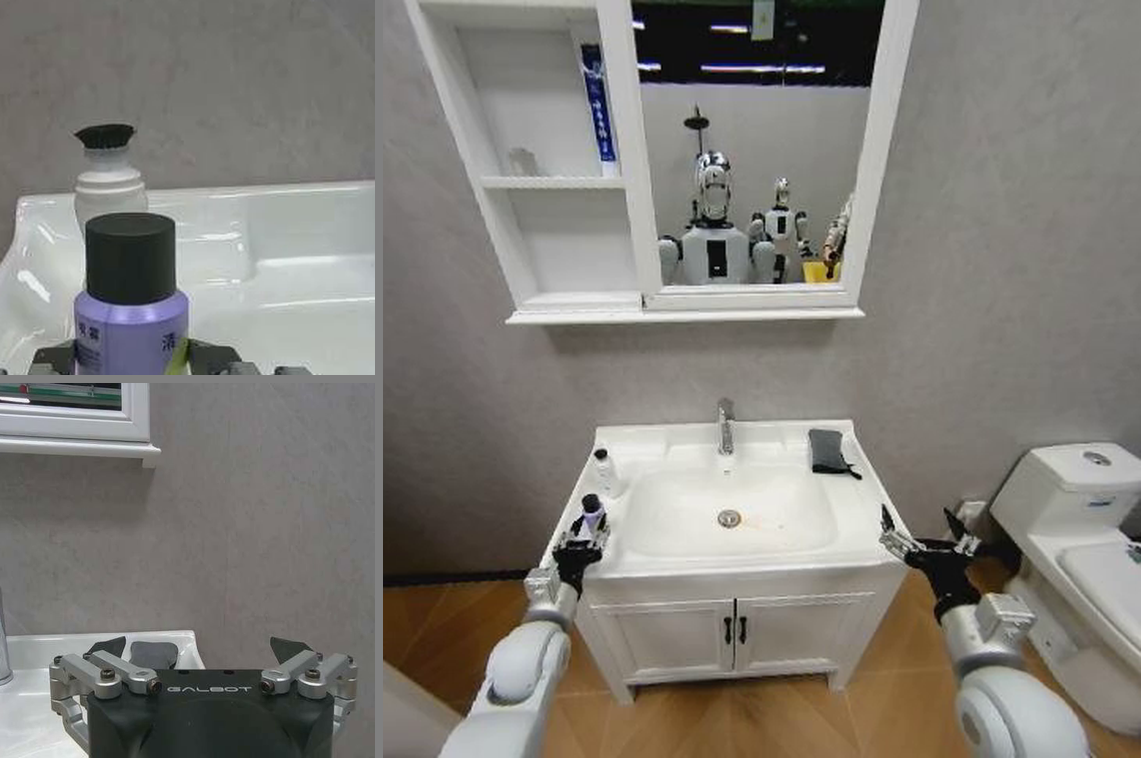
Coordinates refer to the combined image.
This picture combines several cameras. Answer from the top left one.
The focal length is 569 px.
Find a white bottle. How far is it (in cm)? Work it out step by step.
Pixel: (109, 181)
Endpoints: (75, 183), (138, 171)
Apparent size = √((138 - 75)² + (183 - 171)²) = 64 px
Actual size ≈ 3.6 cm
Distance = focal length × actual size / apparent size = 569 × 3.6 / 64 = 32.0 cm
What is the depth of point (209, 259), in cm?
50.3
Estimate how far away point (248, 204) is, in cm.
53.1
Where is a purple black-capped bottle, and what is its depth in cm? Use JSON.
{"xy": [129, 316], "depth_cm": 20.0}
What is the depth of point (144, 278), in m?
0.201
